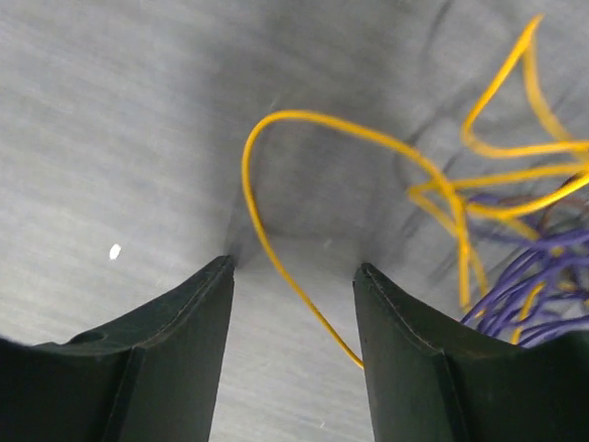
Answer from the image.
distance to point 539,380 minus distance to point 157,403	-3 cm
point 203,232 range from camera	14 cm
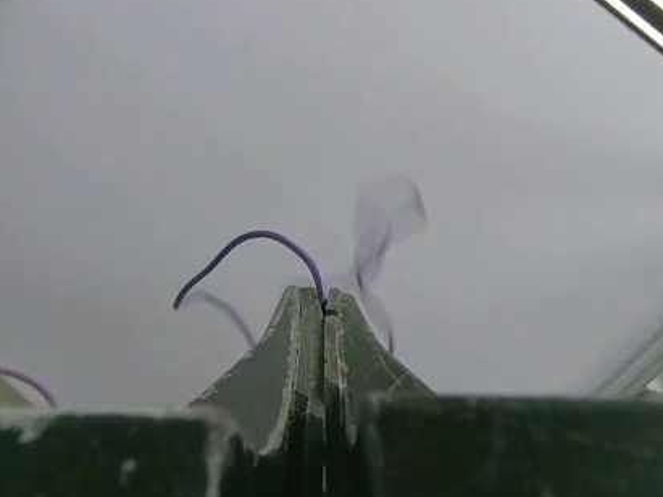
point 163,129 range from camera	86 cm
